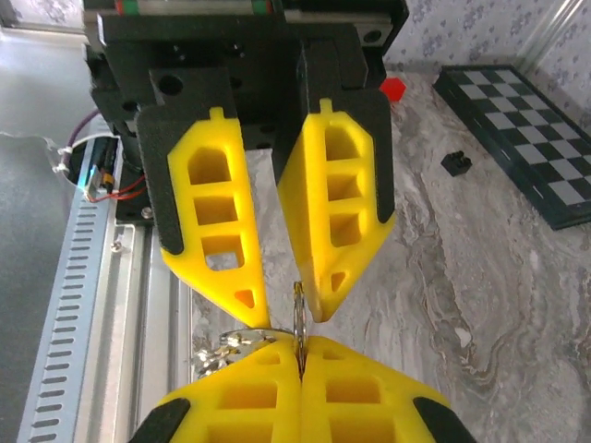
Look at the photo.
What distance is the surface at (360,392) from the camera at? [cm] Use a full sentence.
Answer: The depth of the surface at (360,392) is 7.2 centimeters.
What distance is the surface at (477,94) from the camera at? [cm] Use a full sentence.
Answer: The depth of the surface at (477,94) is 64.0 centimeters.
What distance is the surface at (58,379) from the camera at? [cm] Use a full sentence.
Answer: The depth of the surface at (58,379) is 30.8 centimeters.
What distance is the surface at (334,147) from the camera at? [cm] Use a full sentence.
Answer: The depth of the surface at (334,147) is 11.2 centimeters.
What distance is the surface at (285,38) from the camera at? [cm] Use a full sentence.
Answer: The depth of the surface at (285,38) is 10.2 centimeters.
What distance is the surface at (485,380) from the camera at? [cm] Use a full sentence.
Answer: The depth of the surface at (485,380) is 37.4 centimeters.
